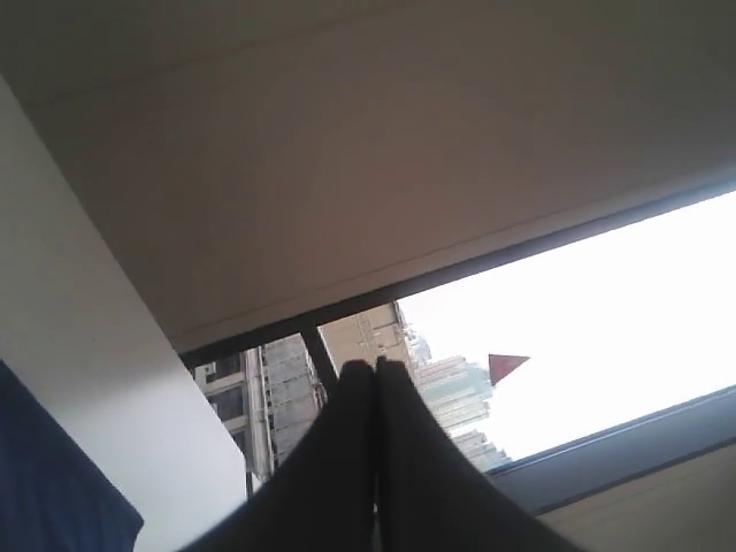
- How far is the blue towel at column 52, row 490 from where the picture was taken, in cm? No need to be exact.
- 45 centimeters
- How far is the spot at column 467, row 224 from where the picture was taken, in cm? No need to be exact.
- 111 centimeters
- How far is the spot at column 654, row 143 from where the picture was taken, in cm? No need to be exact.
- 115 centimeters
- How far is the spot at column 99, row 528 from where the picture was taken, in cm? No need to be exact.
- 50 centimeters
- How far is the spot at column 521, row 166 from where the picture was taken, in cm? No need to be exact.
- 108 centimeters
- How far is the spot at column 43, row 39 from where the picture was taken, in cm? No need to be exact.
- 78 centimeters
